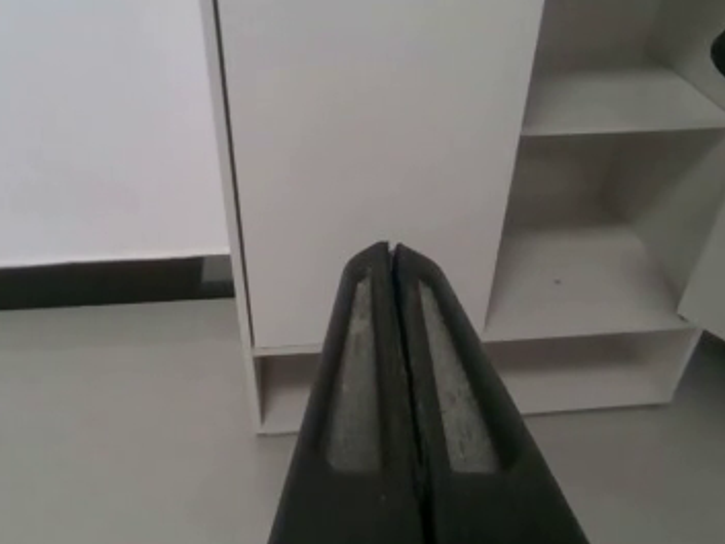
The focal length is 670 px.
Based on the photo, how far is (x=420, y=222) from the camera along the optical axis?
0.567 m

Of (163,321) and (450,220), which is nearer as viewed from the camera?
(450,220)

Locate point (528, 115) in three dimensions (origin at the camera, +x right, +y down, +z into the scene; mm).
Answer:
(150, -143, 619)

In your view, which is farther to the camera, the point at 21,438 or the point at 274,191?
the point at 21,438

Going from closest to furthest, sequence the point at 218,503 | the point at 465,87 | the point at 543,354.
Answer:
the point at 465,87 < the point at 218,503 < the point at 543,354

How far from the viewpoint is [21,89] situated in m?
0.685

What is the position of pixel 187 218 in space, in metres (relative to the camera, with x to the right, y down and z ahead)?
(-0.214, -0.065, 0.801)

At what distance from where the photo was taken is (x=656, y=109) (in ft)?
2.082

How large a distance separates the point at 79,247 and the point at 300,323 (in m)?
0.354

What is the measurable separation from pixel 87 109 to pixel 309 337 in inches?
13.89

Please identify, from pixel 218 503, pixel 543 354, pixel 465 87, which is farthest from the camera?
pixel 543 354

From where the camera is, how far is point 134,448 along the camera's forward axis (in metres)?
0.690

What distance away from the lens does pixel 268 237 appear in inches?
21.60

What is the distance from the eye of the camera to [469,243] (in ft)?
1.939

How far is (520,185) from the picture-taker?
32.82 inches

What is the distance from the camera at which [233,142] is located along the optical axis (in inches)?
19.38

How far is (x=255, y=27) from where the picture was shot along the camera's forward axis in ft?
1.469

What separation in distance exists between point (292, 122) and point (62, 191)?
39.6cm

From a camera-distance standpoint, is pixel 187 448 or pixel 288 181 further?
pixel 187 448

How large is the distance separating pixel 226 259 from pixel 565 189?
43.4 centimetres

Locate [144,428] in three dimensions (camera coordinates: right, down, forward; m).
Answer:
(-0.240, 0.170, 0.710)

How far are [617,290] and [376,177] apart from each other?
1.123 feet

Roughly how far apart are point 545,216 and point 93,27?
1.787ft
